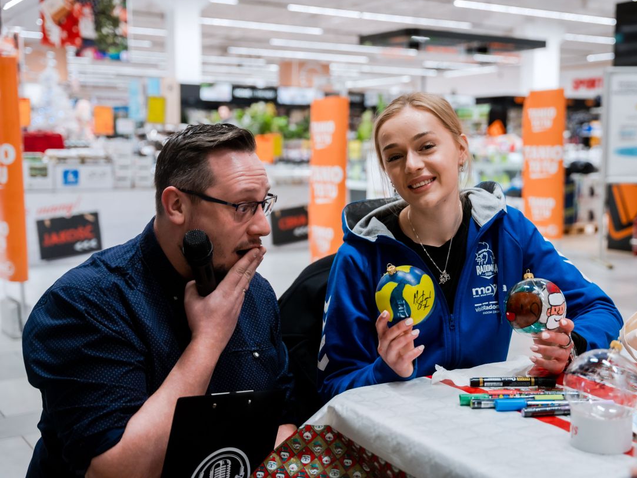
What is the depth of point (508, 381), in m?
1.475
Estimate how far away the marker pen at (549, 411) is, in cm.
127.8
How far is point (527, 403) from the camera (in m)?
1.306
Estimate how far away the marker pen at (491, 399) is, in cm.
134.5
